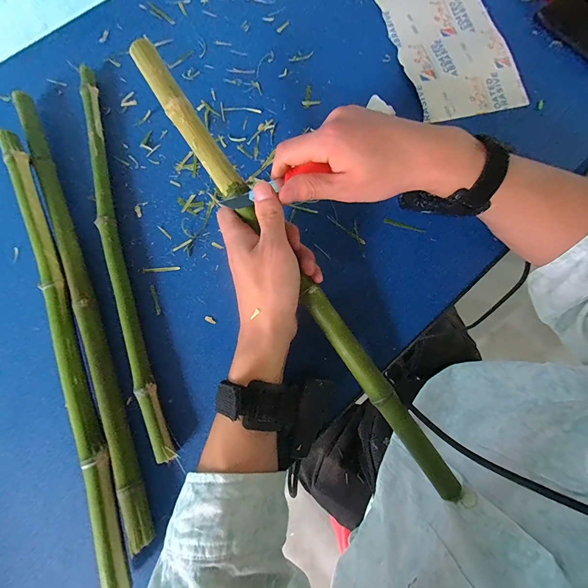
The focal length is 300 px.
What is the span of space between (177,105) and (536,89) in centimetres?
44.5

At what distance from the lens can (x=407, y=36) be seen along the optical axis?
406 mm

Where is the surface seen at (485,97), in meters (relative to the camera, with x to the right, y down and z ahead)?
(0.245, -0.252, 0.380)

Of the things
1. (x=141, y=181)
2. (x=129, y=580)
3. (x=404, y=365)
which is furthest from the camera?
(x=404, y=365)

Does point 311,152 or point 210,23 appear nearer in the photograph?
point 311,152

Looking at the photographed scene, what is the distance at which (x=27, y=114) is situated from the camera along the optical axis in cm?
35.7

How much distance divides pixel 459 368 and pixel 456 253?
220 millimetres

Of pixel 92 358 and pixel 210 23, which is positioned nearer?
pixel 92 358

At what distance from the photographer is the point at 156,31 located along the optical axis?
410mm

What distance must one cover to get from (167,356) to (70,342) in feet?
0.297

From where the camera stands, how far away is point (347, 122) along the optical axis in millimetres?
244

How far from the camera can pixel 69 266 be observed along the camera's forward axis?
311mm

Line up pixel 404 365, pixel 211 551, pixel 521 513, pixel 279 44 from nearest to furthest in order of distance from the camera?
pixel 211 551 → pixel 521 513 → pixel 279 44 → pixel 404 365

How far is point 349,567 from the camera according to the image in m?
0.335

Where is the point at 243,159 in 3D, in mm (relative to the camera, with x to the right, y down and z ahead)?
(-61, -164, 361)

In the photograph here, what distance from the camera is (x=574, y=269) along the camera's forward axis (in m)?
0.279

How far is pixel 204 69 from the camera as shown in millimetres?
394

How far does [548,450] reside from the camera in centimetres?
23.5

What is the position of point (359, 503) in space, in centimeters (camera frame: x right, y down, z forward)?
(10.7, 34.4, 48.6)

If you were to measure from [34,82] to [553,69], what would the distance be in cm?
68.0

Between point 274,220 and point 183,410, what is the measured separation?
0.662 ft

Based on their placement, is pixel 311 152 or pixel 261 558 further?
pixel 311 152

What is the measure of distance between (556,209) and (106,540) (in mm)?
477
